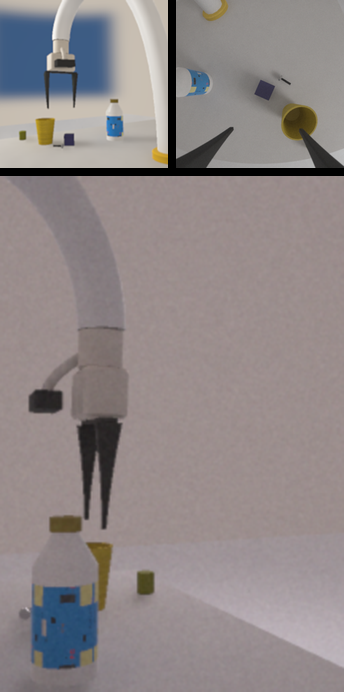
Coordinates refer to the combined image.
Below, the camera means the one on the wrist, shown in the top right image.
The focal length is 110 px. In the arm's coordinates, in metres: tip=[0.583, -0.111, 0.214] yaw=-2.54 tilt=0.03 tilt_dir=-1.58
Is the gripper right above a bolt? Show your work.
Bolt: pixel (284, 80)
Spot straight below the gripper: (268, 111)
Error right in the picture ~ 0.038 m
Error up in the picture ~ 0.075 m
Picture right, in the arm's axes = (cos(yaw), sin(yaw)) = (cos(-2.54), sin(-2.54)) = (-0.824, -0.566)
Picture up, in the arm's axes = (-sin(yaw), cos(yaw)) = (0.566, -0.824)
Move = error right * picture right + error up * picture up = 0.038 * (-0.824, -0.566) + 0.075 * (0.566, -0.824) = (0.011, -0.083) m
New position = tip + move = (0.583, -0.111) + (0.011, -0.083) = (0.594, -0.194) m
Distance to move = sqrt(0.011**2 + (-0.083)**2) = 0.084 m
Lined up (within 0.02 m)? 0.084 >= 0.02, so no
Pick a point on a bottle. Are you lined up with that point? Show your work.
Bottle: pixel (185, 82)
Spot straight below the gripper: (268, 111)
Error right in the picture ~ -0.151 m
Error up in the picture ~ 0.067 m
Picture right, in the arm's axes = (cos(yaw), sin(yaw)) = (cos(-2.54), sin(-2.54)) = (-0.824, -0.566)
Picture up, in the arm's axes = (-sin(yaw), cos(yaw)) = (0.566, -0.824)
Move = error right * picture right + error up * picture up = -0.151 * (-0.824, -0.566) + 0.067 * (0.566, -0.824) = (0.162, 0.030) m
New position = tip + move = (0.583, -0.111) + (0.162, 0.030) = (0.745, -0.081) m
Distance to move = sqrt(0.162**2 + 0.030**2) = 0.165 m
Lined up (within 0.02 m)? 0.165 >= 0.02, so no
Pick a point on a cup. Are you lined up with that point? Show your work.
Cup: pixel (298, 120)
Spot straight below the gripper: (268, 111)
Error right in the picture ~ 0.072 m
Error up in the picture ~ -0.020 m
Picture right, in the arm's axes = (cos(yaw), sin(yaw)) = (cos(-2.54), sin(-2.54)) = (-0.824, -0.566)
Picture up, in the arm's axes = (-sin(yaw), cos(yaw)) = (0.566, -0.824)
Move = error right * picture right + error up * picture up = 0.072 * (-0.824, -0.566) + (-0.020) * (0.566, -0.824) = (-0.071, -0.024) m
New position = tip + move = (0.583, -0.111) + (-0.071, -0.024) = (0.512, -0.135) m
Distance to move = sqrt((-0.071)**2 + (-0.024)**2) = 0.075 m
Lined up (within 0.02 m)? 0.075 >= 0.02, so no
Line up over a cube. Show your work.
Cube: pixel (264, 90)
Spot straight below the gripper: (268, 111)
Error right in the picture ~ -0.006 m
Error up in the picture ~ 0.053 m
Picture right, in the arm's axes = (cos(yaw), sin(yaw)) = (cos(-2.54), sin(-2.54)) = (-0.824, -0.566)
Picture up, in the arm's axes = (-sin(yaw), cos(yaw)) = (0.566, -0.824)
Move = error right * picture right + error up * picture up = -0.006 * (-0.824, -0.566) + 0.053 * (0.566, -0.824) = (0.035, -0.040) m
New position = tip + move = (0.583, -0.111) + (0.035, -0.040) = (0.618, -0.151) m
Distance to move = sqrt(0.035**2 + (-0.040)**2) = 0.053 m
Lined up to begin with (within 0.02 m)? 0.053 >= 0.02, so no
